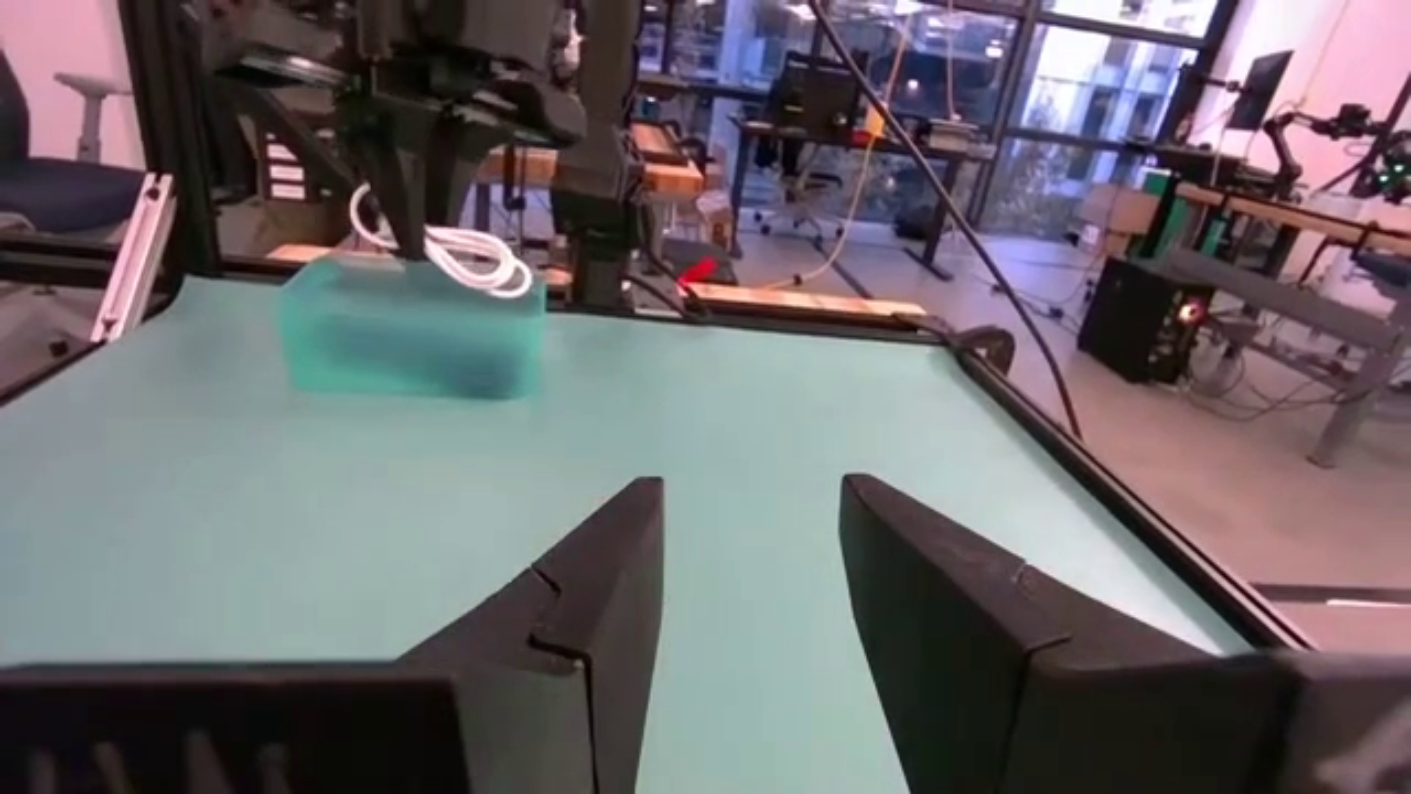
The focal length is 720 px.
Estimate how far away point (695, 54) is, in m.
3.858
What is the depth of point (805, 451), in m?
0.512
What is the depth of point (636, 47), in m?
0.594
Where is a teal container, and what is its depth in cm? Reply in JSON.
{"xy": [389, 331], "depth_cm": 49.7}
